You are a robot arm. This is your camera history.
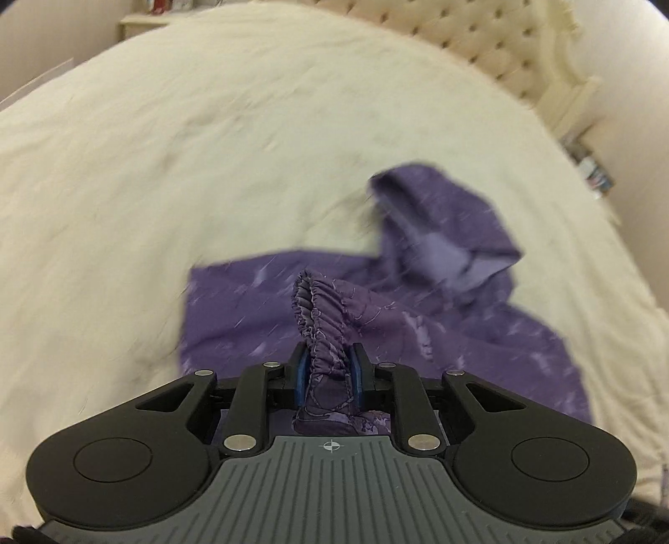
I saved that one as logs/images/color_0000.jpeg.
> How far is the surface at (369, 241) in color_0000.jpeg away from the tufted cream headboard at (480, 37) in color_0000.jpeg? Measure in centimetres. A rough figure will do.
About 134 cm.
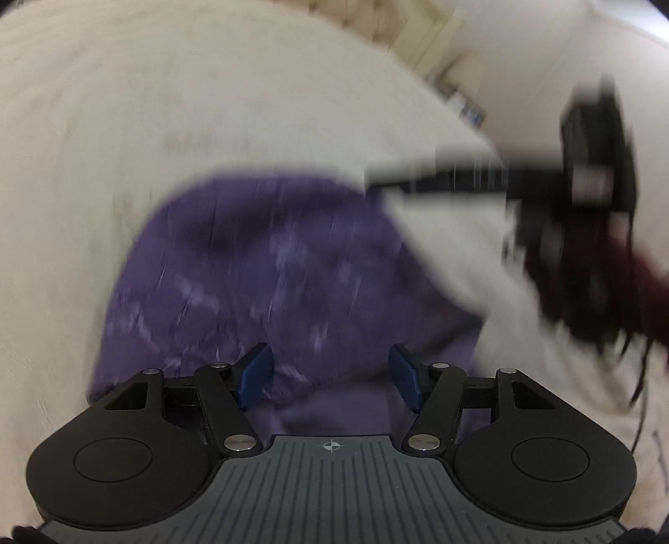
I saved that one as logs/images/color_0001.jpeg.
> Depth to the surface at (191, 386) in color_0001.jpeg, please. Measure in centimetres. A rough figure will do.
Roughly 9 cm.
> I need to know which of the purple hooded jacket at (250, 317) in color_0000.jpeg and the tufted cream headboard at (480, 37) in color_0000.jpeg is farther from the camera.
The farther one is the tufted cream headboard.
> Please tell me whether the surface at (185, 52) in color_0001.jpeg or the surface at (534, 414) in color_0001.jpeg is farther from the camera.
I'd go with the surface at (185, 52) in color_0001.jpeg.
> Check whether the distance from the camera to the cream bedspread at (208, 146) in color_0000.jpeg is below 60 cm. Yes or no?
Yes
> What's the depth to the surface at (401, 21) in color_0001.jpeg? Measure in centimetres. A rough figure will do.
That's 97 cm.
